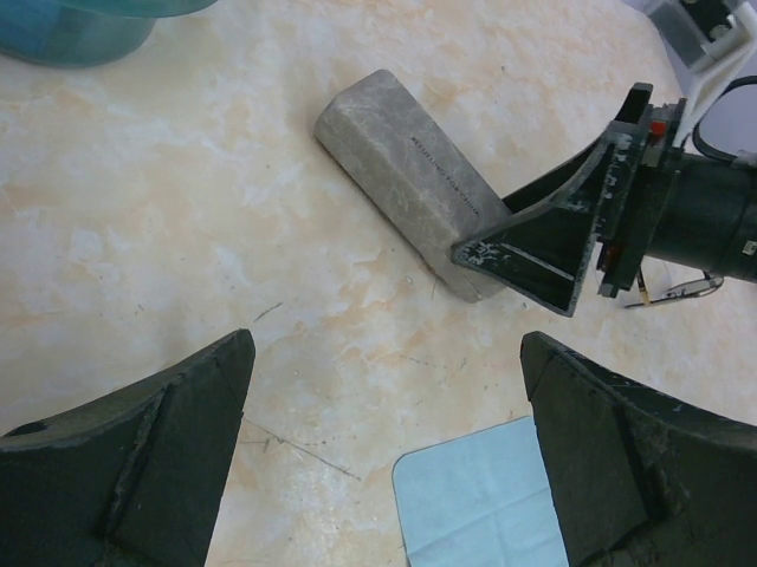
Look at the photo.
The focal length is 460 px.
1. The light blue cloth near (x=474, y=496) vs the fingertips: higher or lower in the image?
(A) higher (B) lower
(B) lower
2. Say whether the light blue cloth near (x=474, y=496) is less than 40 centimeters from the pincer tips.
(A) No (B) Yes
(B) Yes
